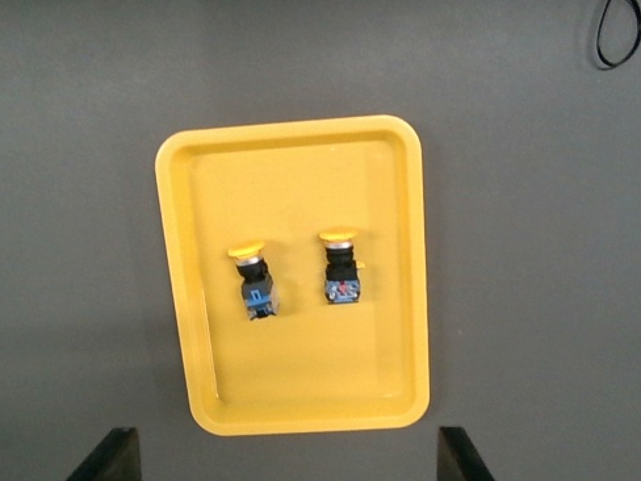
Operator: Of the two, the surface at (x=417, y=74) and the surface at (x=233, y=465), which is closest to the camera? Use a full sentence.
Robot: Weighing the surface at (x=417, y=74) against the surface at (x=233, y=465) for camera distance, the nearer is the surface at (x=417, y=74).
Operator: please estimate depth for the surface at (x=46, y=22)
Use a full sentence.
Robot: From where the picture was taken, the surface at (x=46, y=22) is about 0.520 metres away.
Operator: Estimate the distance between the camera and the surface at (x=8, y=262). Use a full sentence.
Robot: The depth of the surface at (x=8, y=262) is 0.566 metres.
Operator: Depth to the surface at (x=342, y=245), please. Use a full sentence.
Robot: Measured from the camera, the surface at (x=342, y=245) is 0.516 metres away.
